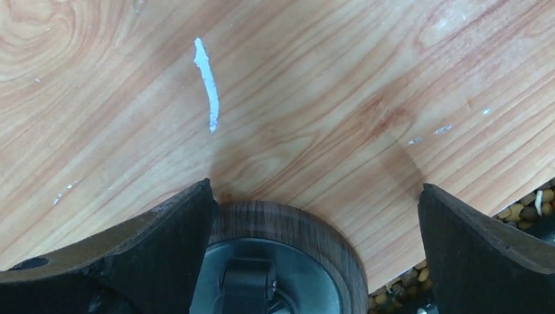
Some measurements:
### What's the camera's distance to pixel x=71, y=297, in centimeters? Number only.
6.7

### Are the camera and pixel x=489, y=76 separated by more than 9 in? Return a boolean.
False

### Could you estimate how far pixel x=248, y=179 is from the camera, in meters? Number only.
0.154

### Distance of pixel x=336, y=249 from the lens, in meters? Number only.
0.154

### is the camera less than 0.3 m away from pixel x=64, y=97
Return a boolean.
True

